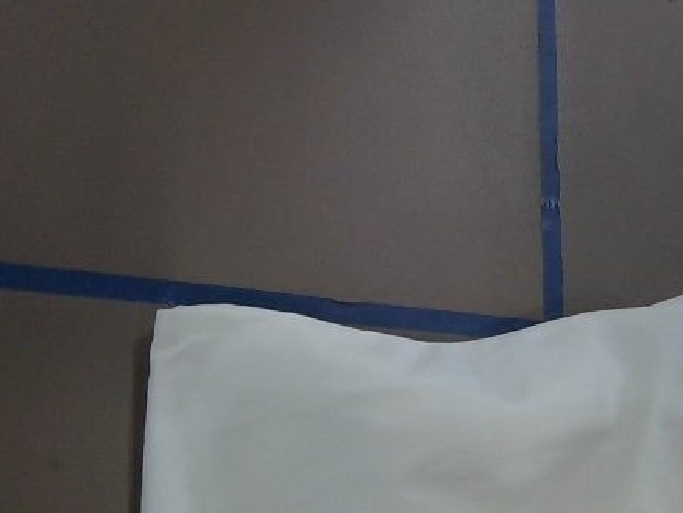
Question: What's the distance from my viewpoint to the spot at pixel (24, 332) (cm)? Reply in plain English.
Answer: Estimated at 27.7 centimetres.

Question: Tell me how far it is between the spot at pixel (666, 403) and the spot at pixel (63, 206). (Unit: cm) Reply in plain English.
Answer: Around 26.7 centimetres.

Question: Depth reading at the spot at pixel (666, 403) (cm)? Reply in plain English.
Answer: Around 31.3 centimetres.

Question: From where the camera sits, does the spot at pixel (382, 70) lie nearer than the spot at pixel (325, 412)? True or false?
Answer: false

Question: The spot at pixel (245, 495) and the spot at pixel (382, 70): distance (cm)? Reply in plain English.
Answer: Around 19.3 centimetres, point to point.

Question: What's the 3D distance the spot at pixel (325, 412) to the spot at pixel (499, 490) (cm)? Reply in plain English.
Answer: I'd say 7.8 centimetres.

